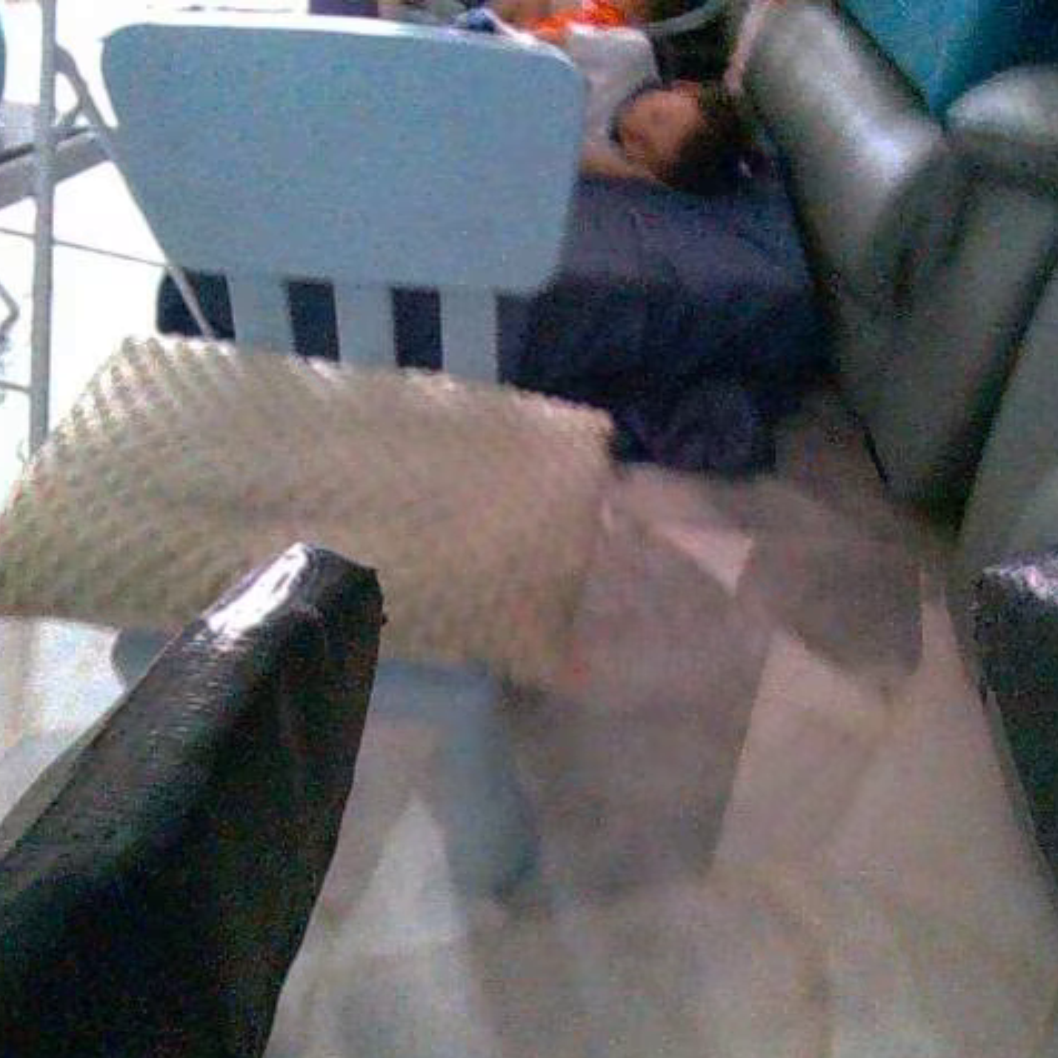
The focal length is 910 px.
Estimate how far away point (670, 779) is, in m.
0.93
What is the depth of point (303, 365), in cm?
73.5
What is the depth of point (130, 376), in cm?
71.0
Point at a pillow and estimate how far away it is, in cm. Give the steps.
Position in the image: (201, 456)
Edges: (27, 469), (591, 541)
Size in pixels = sqrt((591 - 27)^2 + (541 - 469)^2) = 569 px
Physical size: about 40.7 cm
Distance = focal length * physical size / size in pixels = 910 * 40.7 / 569 = 65.1 cm
